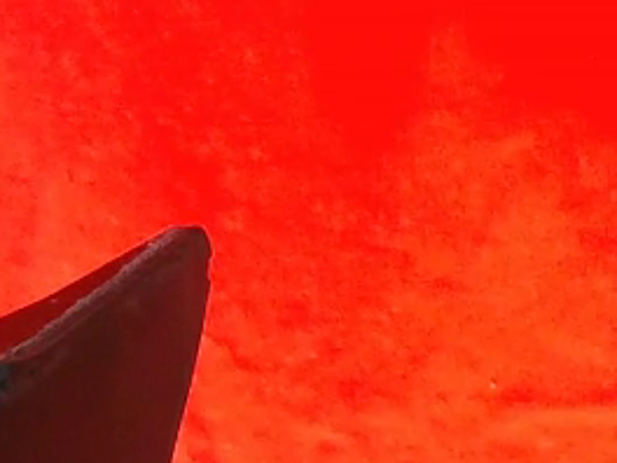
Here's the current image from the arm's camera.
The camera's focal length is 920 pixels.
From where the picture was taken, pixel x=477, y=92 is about 21.4 cm away.
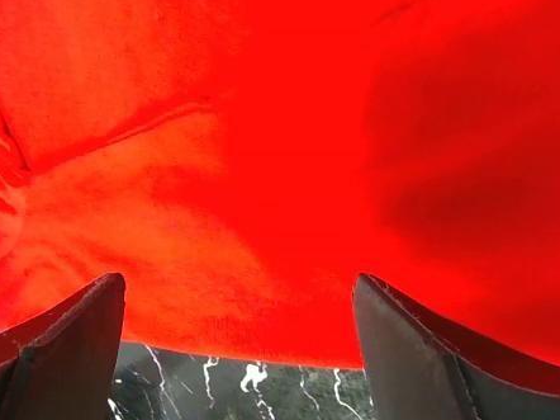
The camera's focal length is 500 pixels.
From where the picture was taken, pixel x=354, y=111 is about 16.0 cm away.
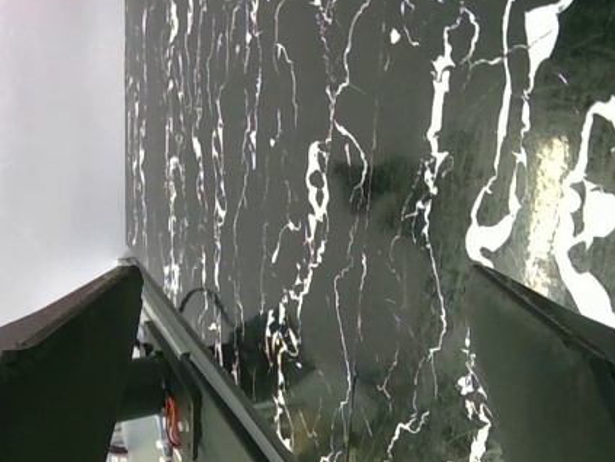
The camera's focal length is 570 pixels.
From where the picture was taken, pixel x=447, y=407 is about 23.8 cm away.
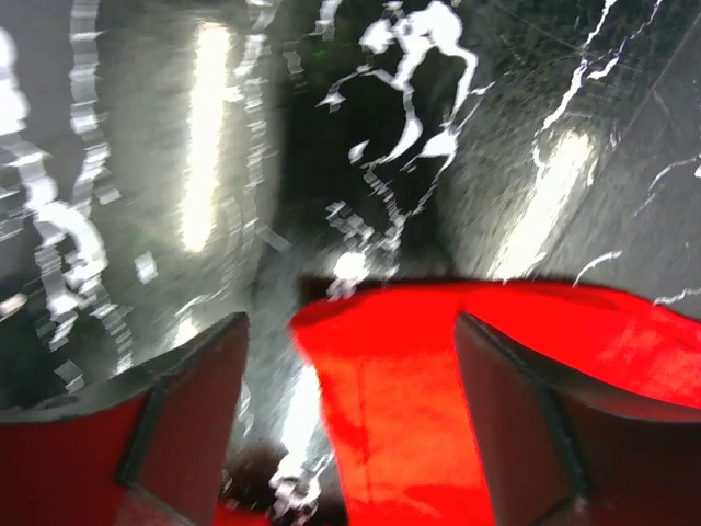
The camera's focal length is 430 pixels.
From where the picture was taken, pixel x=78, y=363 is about 17.7 cm away.
